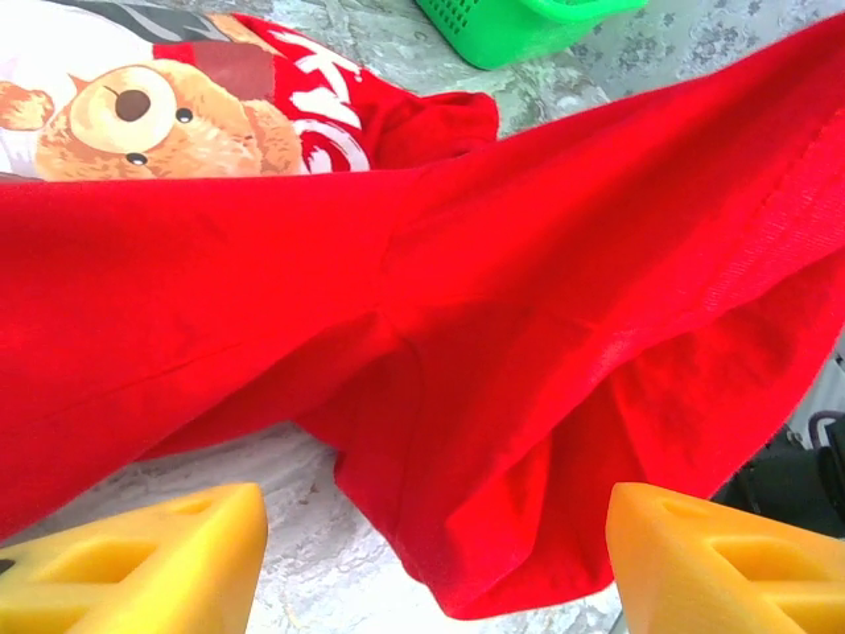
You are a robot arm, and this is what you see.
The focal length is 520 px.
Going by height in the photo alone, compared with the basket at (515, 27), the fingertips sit lower.
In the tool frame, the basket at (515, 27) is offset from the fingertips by 6.6 centimeters right, 10.6 centimeters up and 42.7 centimeters forward.
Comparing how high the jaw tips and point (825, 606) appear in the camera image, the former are higher.
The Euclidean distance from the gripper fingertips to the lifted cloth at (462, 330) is 6.4 centimeters.
